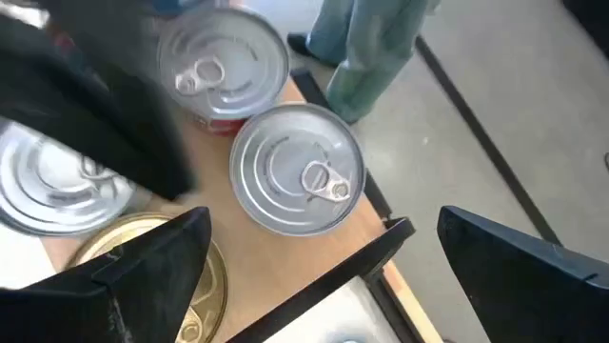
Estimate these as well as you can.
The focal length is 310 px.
**Which is further off, pixel (544,306) or pixel (597,225)?**
pixel (597,225)

**Estimate the camera's range to pixel (78,56). Measure in meters.**
0.07

**How far off is pixel (506,224) from whoever took this picture, in meters?**
1.36

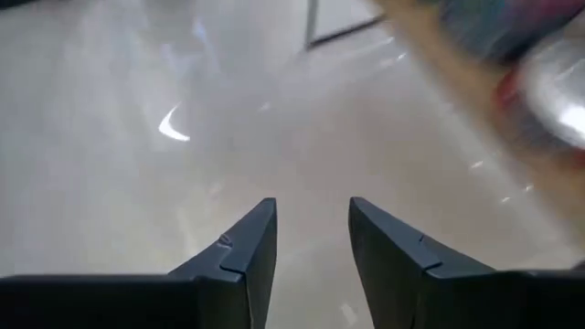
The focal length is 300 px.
**Which is further off, pixel (93,23) or pixel (566,236)?**
pixel (93,23)

**Estimate the camera's range to pixel (367,108). Measure in meters.**
0.40

**How far off is pixel (53,260) from whoever took this picture, in meters?**
0.31

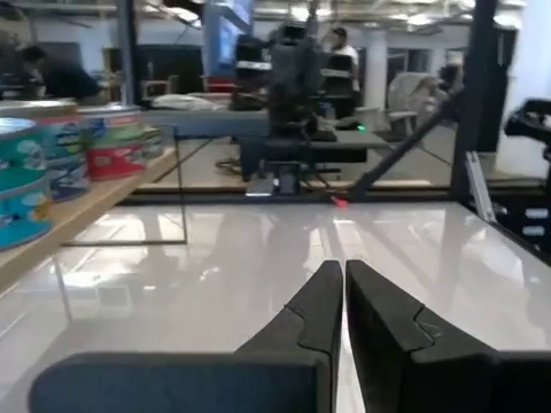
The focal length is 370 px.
**Which is further off, pixel (40,319) or pixel (212,30)?**
pixel (212,30)

**Estimate the camera's range to pixel (216,195). Measure in meters.**
0.78

**How far off is pixel (521,305) from whoever took this picture, in meters?**
0.40

